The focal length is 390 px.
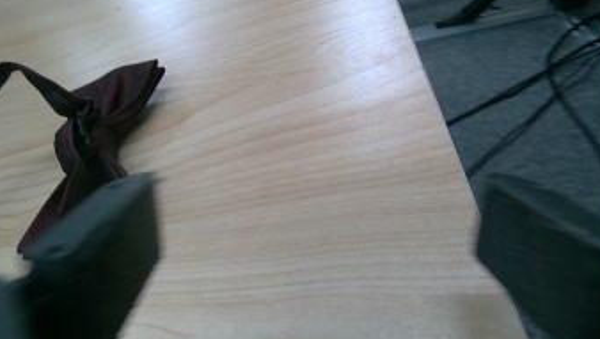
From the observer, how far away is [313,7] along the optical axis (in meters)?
0.25

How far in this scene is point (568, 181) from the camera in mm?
879

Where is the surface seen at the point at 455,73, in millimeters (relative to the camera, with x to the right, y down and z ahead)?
(473, -293, 1195)

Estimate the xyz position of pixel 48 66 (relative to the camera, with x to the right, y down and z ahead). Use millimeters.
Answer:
(-199, -81, 297)

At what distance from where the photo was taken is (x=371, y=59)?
20.2 centimetres

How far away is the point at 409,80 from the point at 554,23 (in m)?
1.34

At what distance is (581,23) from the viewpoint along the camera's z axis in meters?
1.17

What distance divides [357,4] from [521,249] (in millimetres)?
204

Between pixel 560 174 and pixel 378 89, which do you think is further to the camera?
pixel 560 174

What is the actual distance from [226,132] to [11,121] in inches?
6.75

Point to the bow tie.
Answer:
(93, 137)

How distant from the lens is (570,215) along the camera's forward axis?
7.1 centimetres

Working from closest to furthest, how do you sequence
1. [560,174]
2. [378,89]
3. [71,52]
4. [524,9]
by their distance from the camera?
1. [378,89]
2. [71,52]
3. [560,174]
4. [524,9]

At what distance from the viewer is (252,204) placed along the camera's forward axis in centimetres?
15.9

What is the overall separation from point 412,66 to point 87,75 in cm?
22.2

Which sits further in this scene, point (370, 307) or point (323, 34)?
point (323, 34)

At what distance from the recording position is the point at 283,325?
124mm

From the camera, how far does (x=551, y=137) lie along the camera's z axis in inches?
38.00
